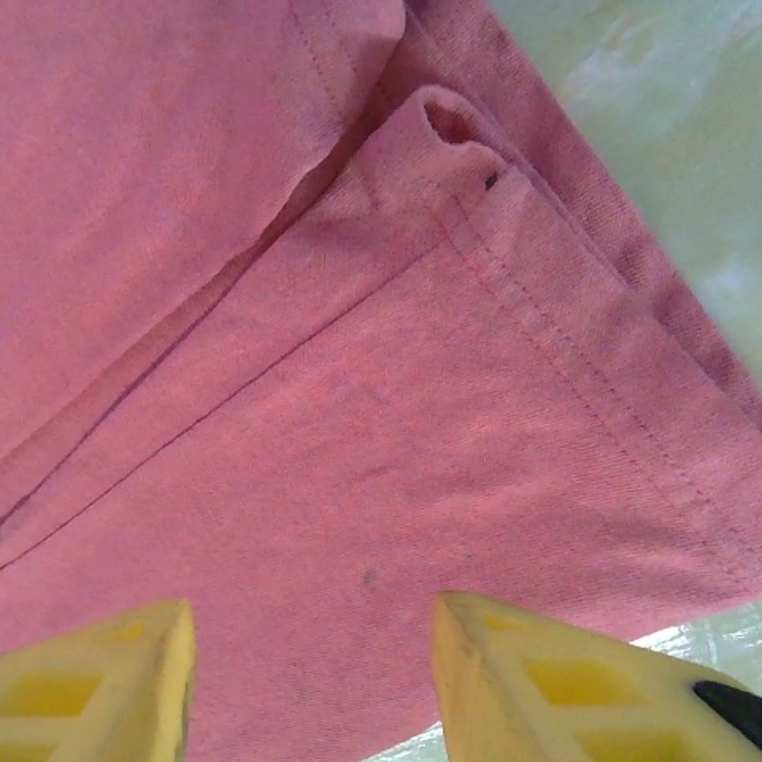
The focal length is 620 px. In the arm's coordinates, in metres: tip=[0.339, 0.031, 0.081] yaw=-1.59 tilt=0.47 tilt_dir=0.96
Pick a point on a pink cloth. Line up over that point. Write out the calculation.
Pink cloth: at (262, 310)
Spot straight below the gripper: (416, 482)
Error right in the image ≈ -0.039 m
Error up in the image ≈ 0.042 m
Image right, in the arm's axes = (cos(yaw), sin(yaw)) = (cos(-1.59), sin(-1.59)) = (-0.019, -1.000)
Image up, in the arm's axes = (-sin(yaw), cos(yaw)) = (1.000, -0.019)
Move = error right × image right + error up × image up = -0.039 × (-0.019, -1.000) + 0.042 × (1.000, -0.019) = (0.043, 0.038) m
Target = tip + move = (0.339, 0.031) + (0.043, 0.038) = (0.382, 0.069) m
Distance to move = √(0.043² + 0.038²) = 0.057 m
Lined up before moving (within 0.02 m)? 0.057 ≥ 0.02, so no
